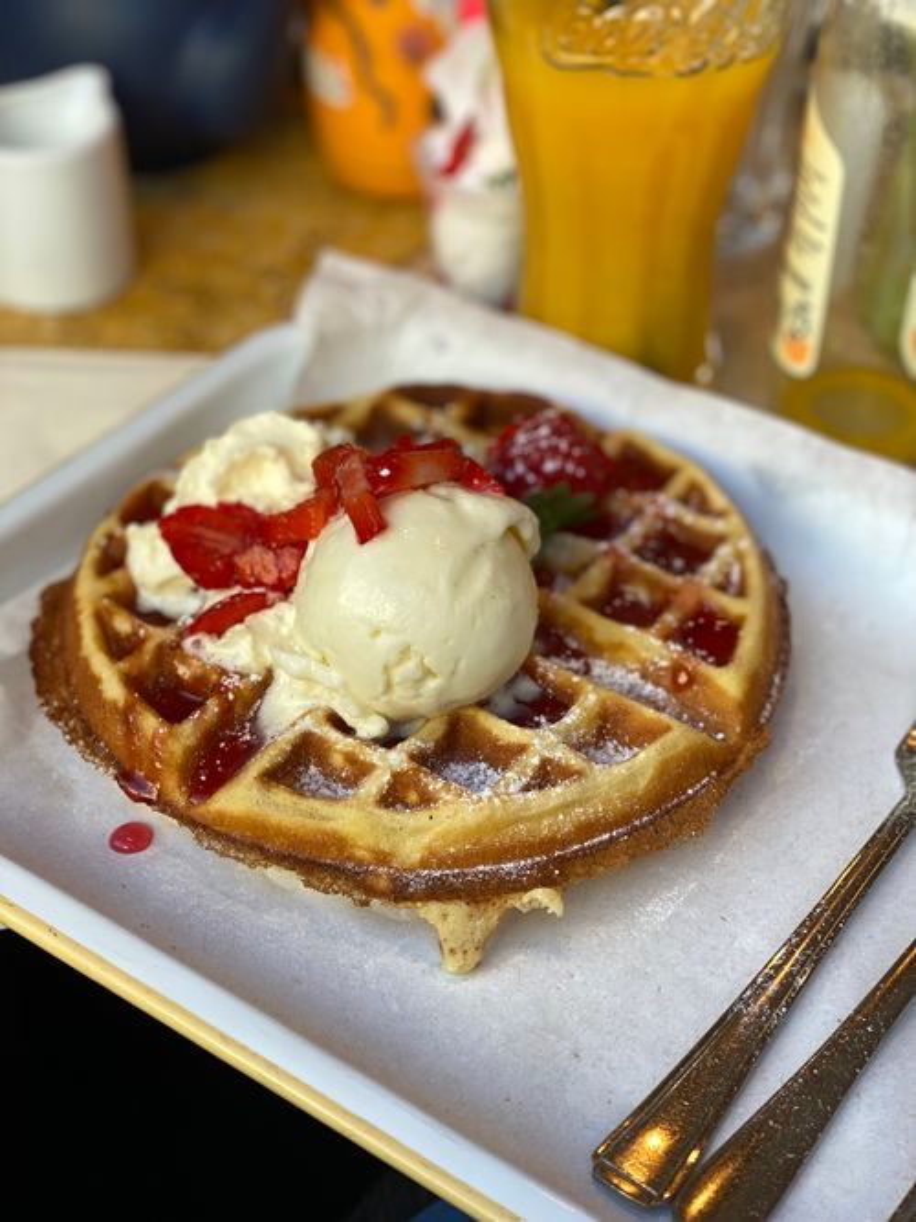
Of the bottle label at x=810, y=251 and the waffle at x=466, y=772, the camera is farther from the bottle label.
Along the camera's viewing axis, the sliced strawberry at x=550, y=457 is 58 cm out.
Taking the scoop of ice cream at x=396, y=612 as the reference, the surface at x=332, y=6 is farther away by 30 cm.
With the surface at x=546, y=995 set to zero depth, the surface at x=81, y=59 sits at 28 cm.
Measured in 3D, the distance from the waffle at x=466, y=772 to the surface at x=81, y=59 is 38 cm.
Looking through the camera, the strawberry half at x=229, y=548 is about 54 cm away.
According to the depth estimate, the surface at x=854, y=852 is 54 cm from the camera.
